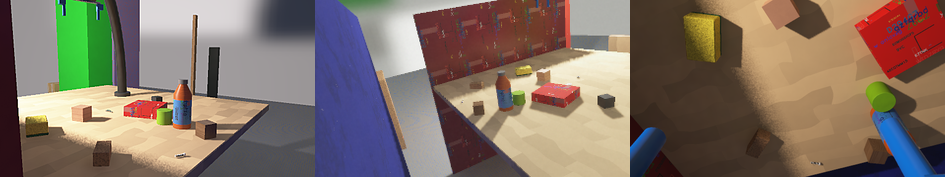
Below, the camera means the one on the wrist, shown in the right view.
Query: How long is a straight line from the fingertips to the cylinder at pixel (880, 97)? (in centimeters)
Result: 40.2 cm
Query: L/R offset to the box at pixel (906, 30) from the tips? (in centimeters)
Result: 22.6 cm to the right
Query: Would the box at pixel (906, 30) remain out ahead of the end effector after it moves 20 cm forward?
Result: yes
Query: from the fingertips, is the block at pixel (781, 9) under 60 cm away
Result: yes
